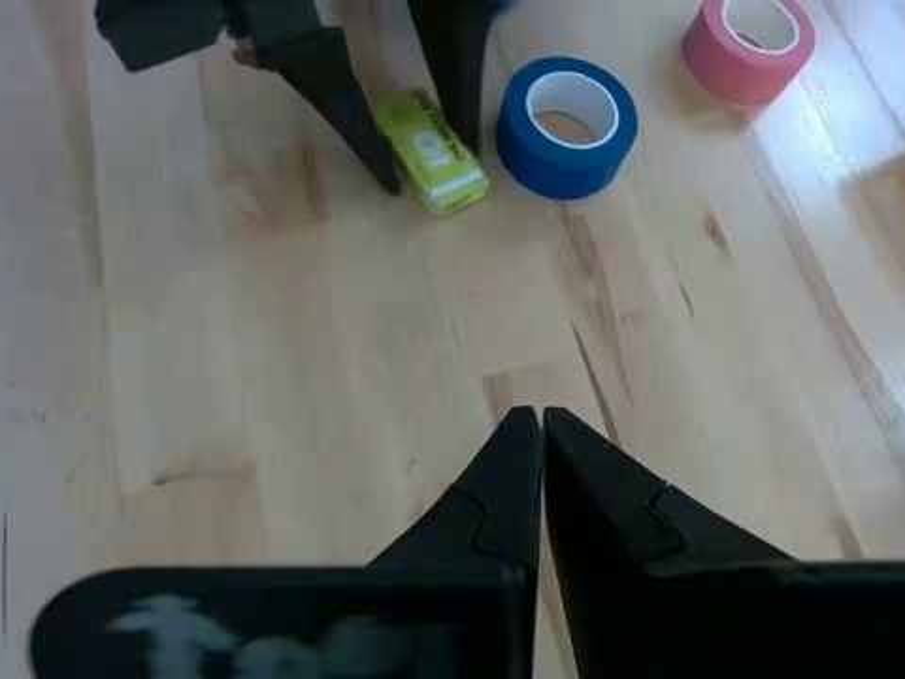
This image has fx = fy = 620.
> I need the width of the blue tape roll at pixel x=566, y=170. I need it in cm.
Around 5.7 cm
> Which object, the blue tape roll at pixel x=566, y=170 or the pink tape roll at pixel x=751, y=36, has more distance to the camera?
The pink tape roll
